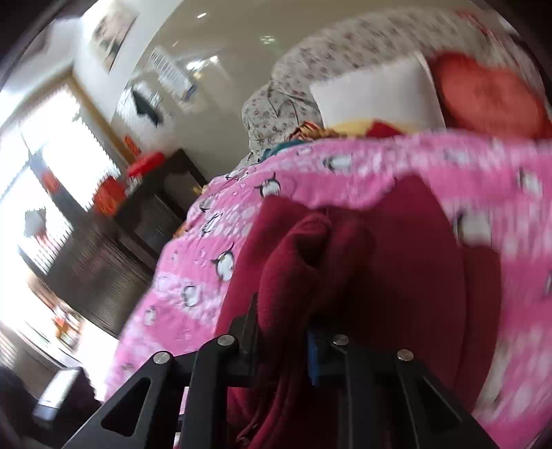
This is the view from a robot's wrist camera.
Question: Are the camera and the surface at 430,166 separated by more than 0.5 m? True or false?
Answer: False.

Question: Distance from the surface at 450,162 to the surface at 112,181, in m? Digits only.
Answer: 2.065

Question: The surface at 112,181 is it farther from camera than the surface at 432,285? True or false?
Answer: True.

